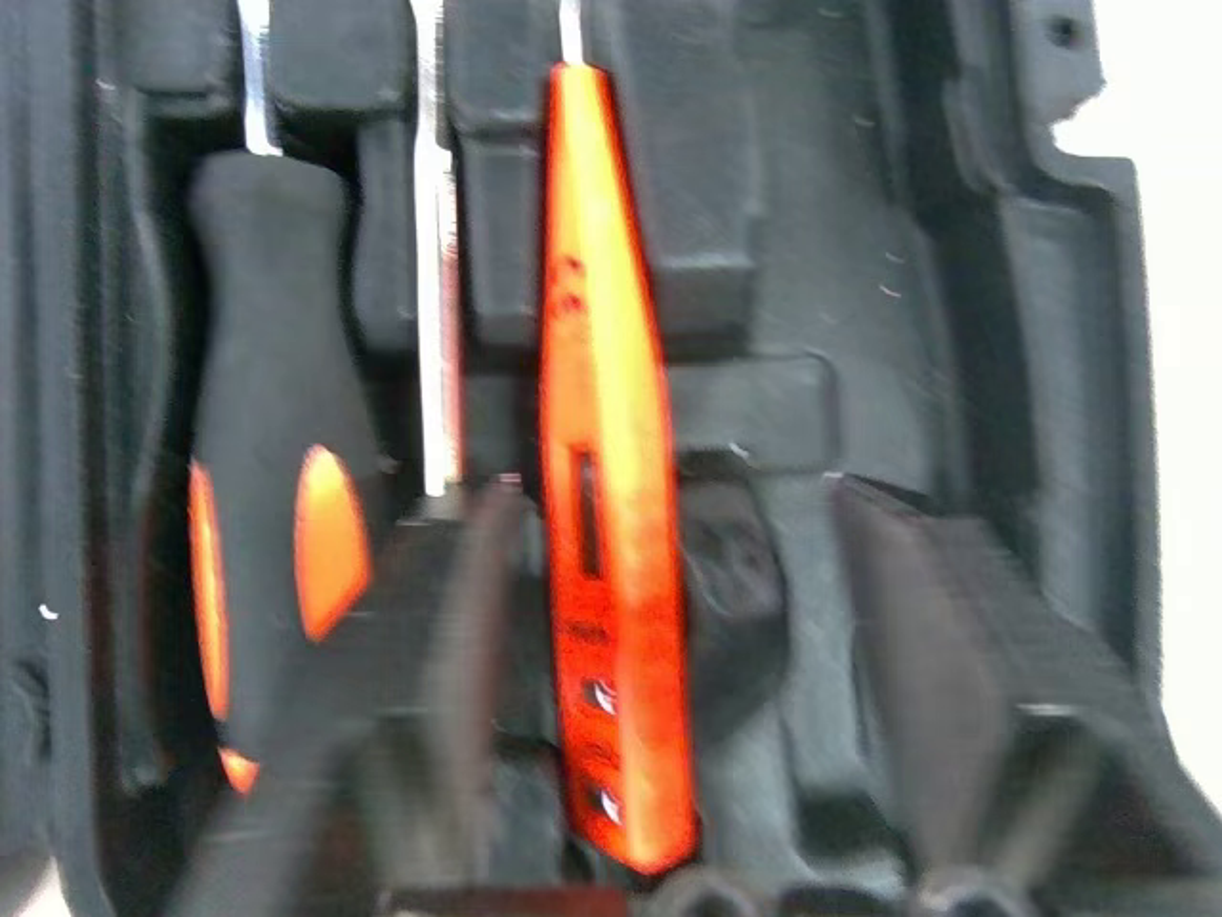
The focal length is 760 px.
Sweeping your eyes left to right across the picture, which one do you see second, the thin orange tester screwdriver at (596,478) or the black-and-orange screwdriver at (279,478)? the thin orange tester screwdriver
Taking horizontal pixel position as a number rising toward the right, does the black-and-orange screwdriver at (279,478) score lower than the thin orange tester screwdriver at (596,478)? yes
